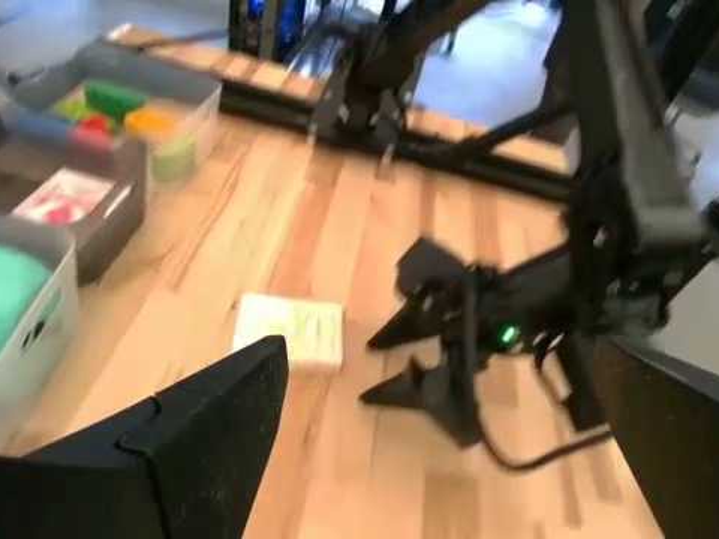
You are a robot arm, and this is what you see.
The point at (x=593, y=84) — depth in cm?
29.5
Please report the distance between the lens and the point at (x=399, y=126). Answer in cm.
69.2
How far away does the point at (x=78, y=391) sit from the point where this was shot in cm?
38.0
distance from camera to the point at (x=300, y=325) in cm?
45.3
what depth is the point at (x=700, y=325) at
Answer in cm.
191.5
What distance separates the point at (x=300, y=325) from the point at (x=399, y=126) in cm?
36.7
